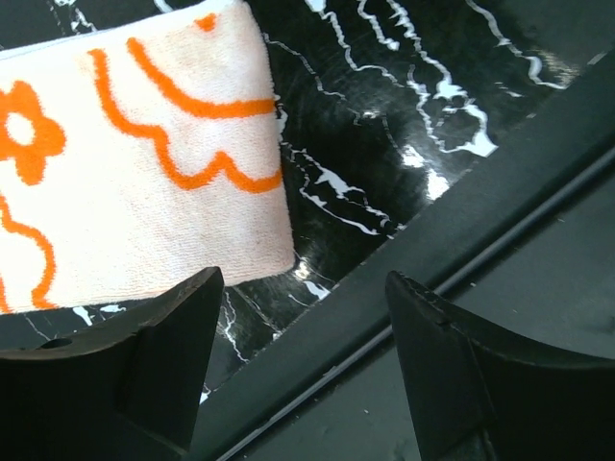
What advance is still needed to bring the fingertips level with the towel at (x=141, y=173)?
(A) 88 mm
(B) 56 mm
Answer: B
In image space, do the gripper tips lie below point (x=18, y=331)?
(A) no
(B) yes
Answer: A
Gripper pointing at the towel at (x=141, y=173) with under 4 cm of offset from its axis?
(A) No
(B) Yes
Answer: A
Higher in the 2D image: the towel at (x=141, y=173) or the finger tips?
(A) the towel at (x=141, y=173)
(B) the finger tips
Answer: A
